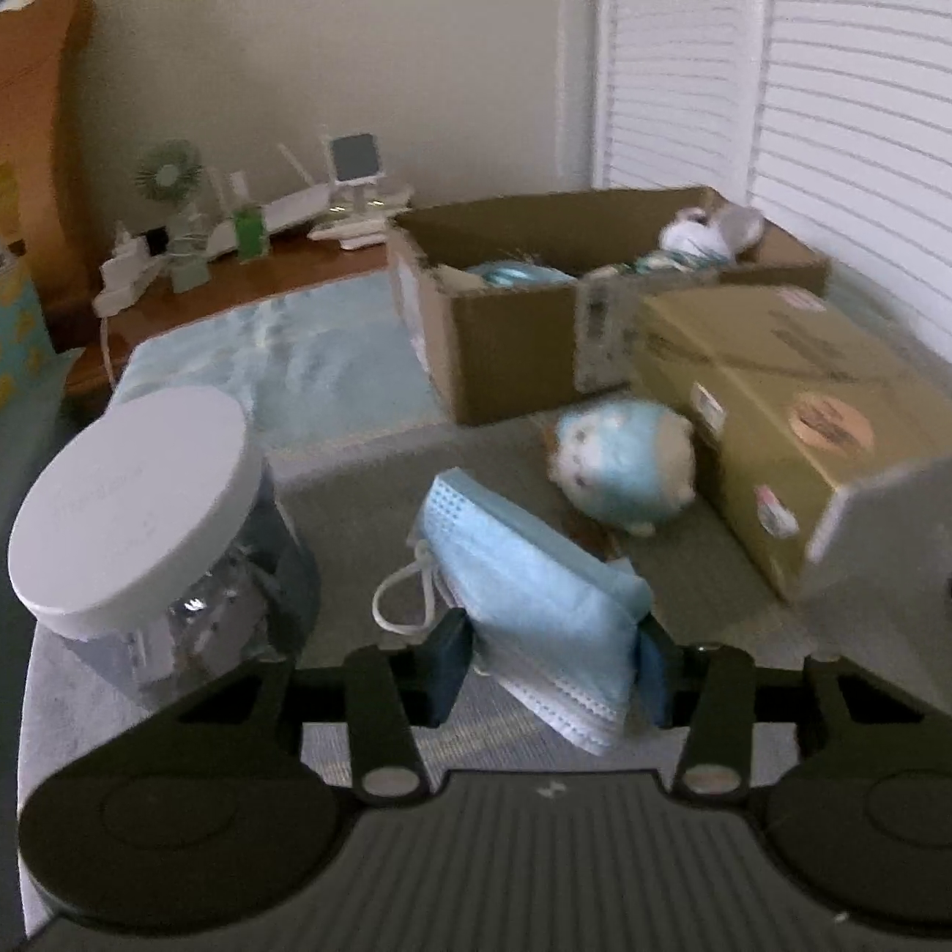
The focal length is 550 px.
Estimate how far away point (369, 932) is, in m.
0.035
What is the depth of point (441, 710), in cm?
10.2
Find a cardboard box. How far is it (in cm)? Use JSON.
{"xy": [832, 460], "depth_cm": 14.3}
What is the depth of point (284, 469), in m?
0.229
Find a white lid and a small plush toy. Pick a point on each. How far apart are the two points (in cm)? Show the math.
White lid: at (148, 497), depth: about 12.1 cm
Small plush toy: at (624, 460), depth: about 17.9 cm
Gap across the image: about 13.6 cm
Depth gap = 17.9 - 12.1 = 5.8 cm
Distance = sqrt(gap across the image^2 + depth gap^2) = sqrt(13.6^2 + 5.8^2) = 14.8 cm
